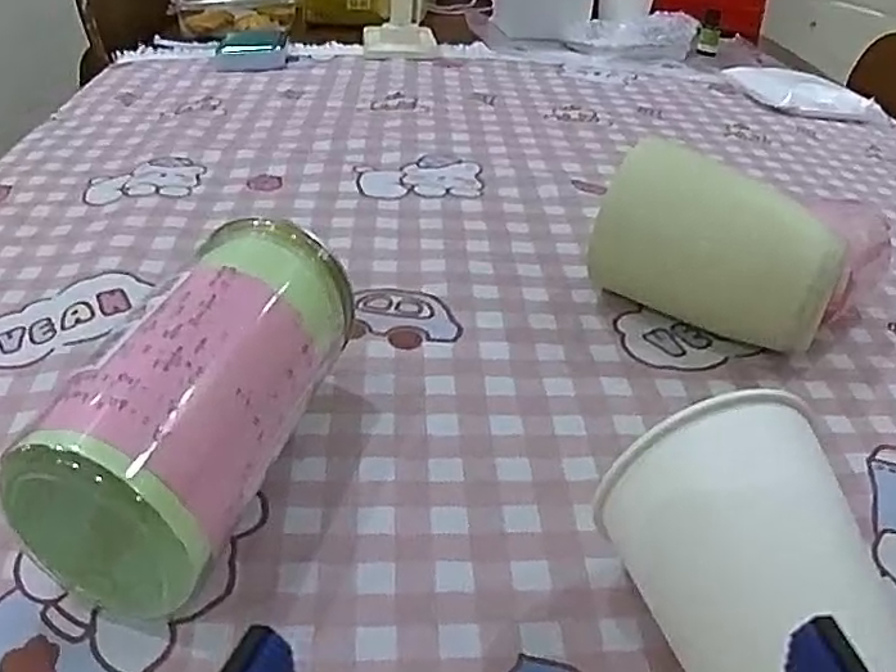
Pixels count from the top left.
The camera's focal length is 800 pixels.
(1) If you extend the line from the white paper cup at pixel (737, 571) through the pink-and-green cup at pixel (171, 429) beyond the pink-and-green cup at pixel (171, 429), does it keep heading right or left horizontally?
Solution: left
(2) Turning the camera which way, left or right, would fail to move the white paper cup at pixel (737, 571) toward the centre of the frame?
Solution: left
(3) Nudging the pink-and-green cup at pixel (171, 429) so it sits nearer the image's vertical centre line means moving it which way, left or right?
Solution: right
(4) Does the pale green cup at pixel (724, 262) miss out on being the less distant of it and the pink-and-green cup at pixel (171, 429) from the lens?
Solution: yes
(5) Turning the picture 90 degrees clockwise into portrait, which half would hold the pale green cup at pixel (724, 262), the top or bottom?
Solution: bottom
